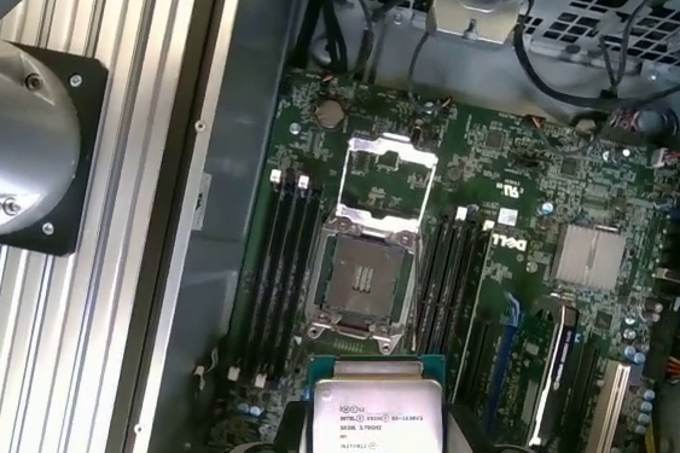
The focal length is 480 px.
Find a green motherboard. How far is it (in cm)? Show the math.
Position in the image: (511, 265)
Edge pixels: (244, 259), (659, 317)
Size in the image = √((659 - 244)² + (317 - 259)²) = 419 px
Real size ≈ 31.1 cm
Distance = focal length · real size / size in the image = 480 · 31.1 / 419 = 35.6 cm
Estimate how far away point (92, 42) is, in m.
0.38
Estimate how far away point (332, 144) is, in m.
0.35
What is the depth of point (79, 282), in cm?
38.8
